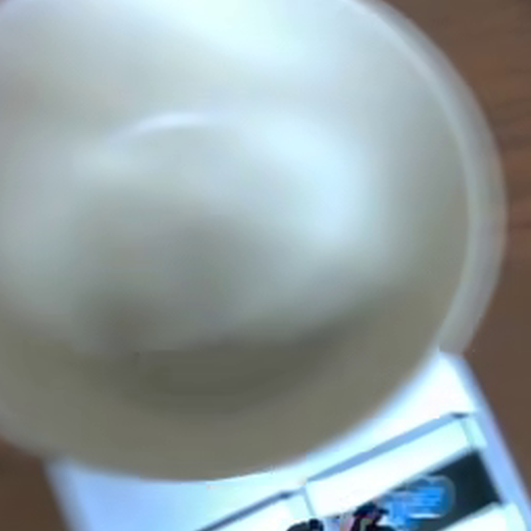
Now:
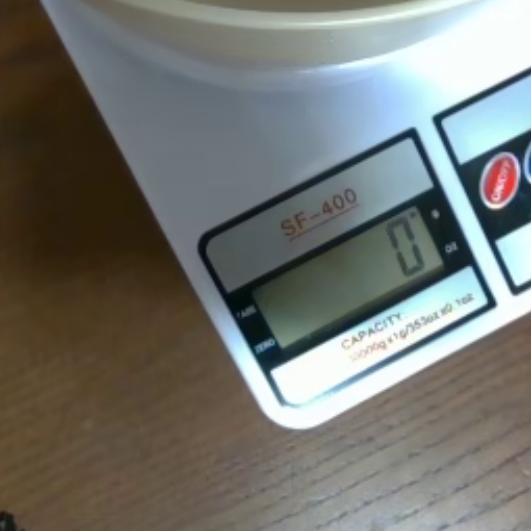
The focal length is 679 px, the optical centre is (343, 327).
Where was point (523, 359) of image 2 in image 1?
out of view
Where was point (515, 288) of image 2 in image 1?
out of view
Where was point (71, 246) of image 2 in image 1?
out of view
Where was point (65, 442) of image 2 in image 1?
out of view
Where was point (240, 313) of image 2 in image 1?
out of view
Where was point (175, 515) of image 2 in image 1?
out of view
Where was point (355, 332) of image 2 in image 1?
out of view
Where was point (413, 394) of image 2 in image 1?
out of view
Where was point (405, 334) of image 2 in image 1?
out of view
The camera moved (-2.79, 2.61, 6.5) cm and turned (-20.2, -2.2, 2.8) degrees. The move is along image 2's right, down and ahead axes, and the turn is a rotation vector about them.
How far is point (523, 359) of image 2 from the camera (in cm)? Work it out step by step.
Same point in image 1: out of view, so can't triangulate
Depth by eye ≈ 21.3 cm
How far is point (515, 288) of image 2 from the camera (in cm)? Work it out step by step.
Same point in image 1: out of view, so can't triangulate
Depth by eye ≈ 19.8 cm
